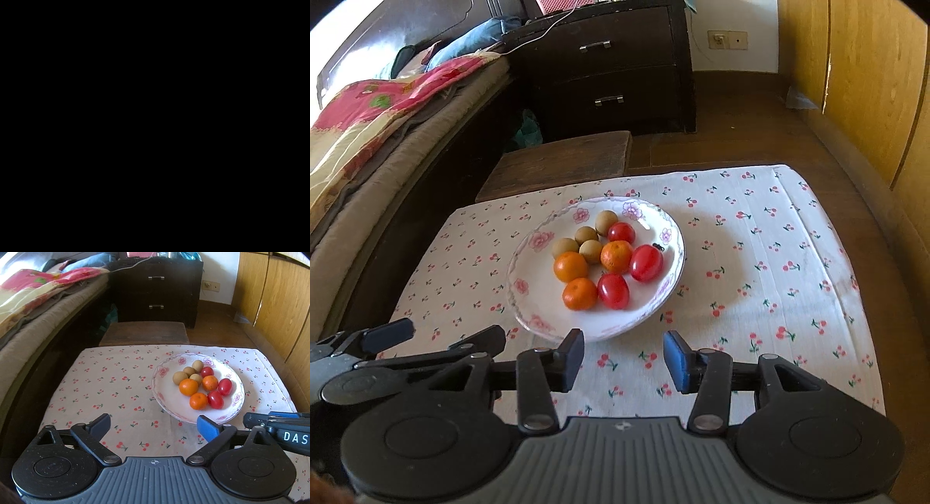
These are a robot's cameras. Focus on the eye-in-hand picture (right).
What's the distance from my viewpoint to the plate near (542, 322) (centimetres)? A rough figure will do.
26 cm
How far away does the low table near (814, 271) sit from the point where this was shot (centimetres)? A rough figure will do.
25 cm
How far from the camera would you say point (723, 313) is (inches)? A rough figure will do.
10 in
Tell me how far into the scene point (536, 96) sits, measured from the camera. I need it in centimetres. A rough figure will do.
80 cm
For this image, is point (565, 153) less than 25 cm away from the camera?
nope
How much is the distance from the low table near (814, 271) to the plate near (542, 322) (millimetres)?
272 mm
